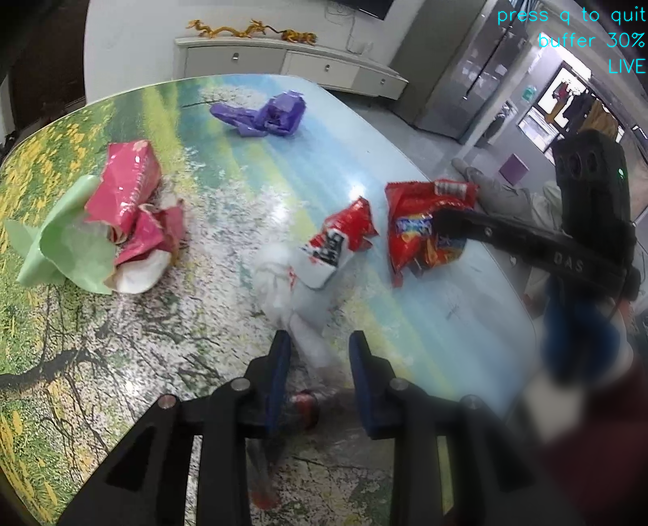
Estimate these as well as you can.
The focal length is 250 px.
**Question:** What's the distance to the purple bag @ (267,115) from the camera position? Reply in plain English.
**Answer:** From where the picture was taken, the purple bag @ (267,115) is about 211 millimeters away.

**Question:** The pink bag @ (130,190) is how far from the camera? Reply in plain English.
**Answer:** Measured from the camera, the pink bag @ (130,190) is 117 millimeters away.

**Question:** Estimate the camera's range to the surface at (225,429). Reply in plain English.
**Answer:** The surface at (225,429) appears at a camera distance of 54 millimeters.

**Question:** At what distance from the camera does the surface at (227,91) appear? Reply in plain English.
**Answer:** The surface at (227,91) appears at a camera distance of 280 millimeters.

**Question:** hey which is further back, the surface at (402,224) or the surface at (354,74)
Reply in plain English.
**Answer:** Between the surface at (354,74) and the surface at (402,224), the one that lies farther from the camera is the surface at (354,74).

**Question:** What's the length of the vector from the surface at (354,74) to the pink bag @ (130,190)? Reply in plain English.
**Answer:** The vector from the surface at (354,74) to the pink bag @ (130,190) has a length of 1945 millimeters.

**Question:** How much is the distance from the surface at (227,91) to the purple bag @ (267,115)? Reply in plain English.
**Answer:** Between the surface at (227,91) and the purple bag @ (267,115), the distance is 157 millimeters.

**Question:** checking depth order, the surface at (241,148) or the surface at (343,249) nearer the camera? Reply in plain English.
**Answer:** Of the surface at (241,148) and the surface at (343,249), the camera is closer to the surface at (343,249).

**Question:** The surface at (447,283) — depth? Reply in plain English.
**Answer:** In this image, the depth of the surface at (447,283) is roughly 203 millimeters.

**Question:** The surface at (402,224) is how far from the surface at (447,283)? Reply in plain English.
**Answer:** The segment joining the surface at (447,283) and the surface at (402,224) has a length of 76 millimeters.

